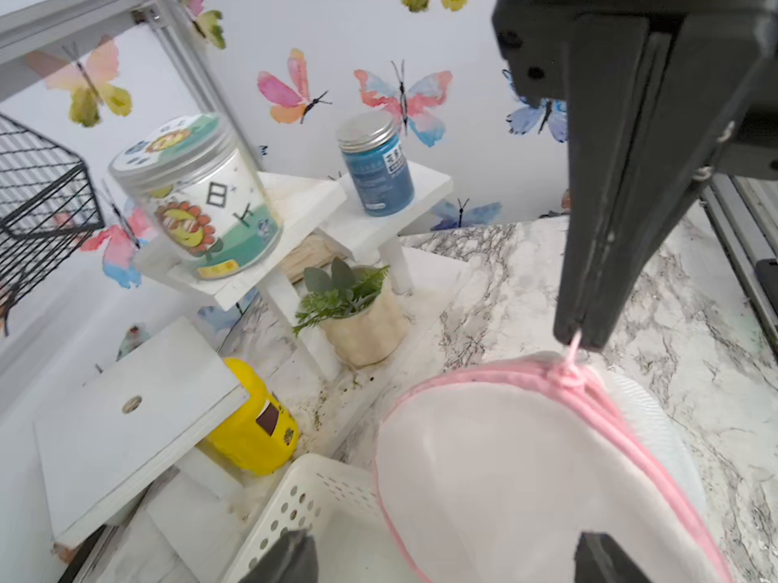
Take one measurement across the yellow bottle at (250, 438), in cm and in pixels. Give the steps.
Actual span: about 8.3 cm
Opposite edges: (243, 468), (265, 384)
Apparent span = sqrt((265 - 243)^2 + (468 - 384)^2) = 87 px
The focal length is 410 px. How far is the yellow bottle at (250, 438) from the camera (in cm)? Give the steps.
Distance = focal length * actual span / apparent span = 410 * 8.3 / 87 = 39.1 cm
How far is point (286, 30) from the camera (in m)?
0.59
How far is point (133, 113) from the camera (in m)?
0.54
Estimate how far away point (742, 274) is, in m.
0.51
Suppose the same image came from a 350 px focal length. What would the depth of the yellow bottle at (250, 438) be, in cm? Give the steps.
Distance = focal length * actual span / apparent span = 350 * 8.3 / 87 = 33.4 cm
